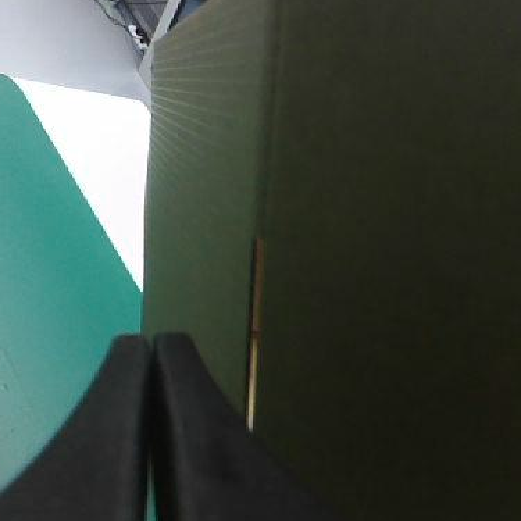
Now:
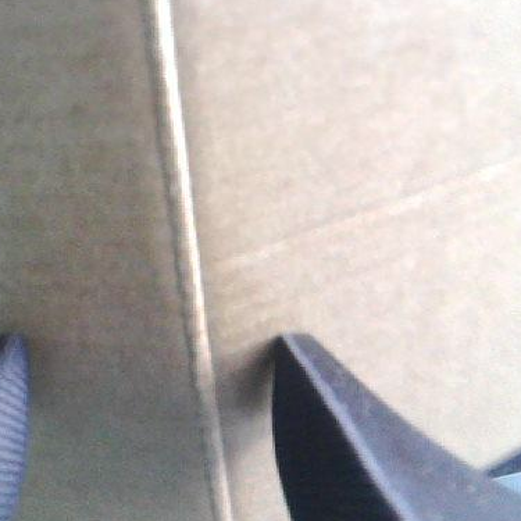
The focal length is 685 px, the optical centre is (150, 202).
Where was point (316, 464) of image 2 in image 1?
on the gripper
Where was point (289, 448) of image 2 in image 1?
on the gripper
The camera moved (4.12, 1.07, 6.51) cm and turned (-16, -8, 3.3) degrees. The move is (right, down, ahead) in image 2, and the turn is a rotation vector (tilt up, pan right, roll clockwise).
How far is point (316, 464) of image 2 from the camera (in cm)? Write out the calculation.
Match in image 1: it moves with the camera, so can't triangulate
Depth by eye ≈ 9.6 cm
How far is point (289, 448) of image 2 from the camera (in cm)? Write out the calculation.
Match in image 1: it moves with the camera, so can't triangulate
Depth by eye ≈ 10.8 cm
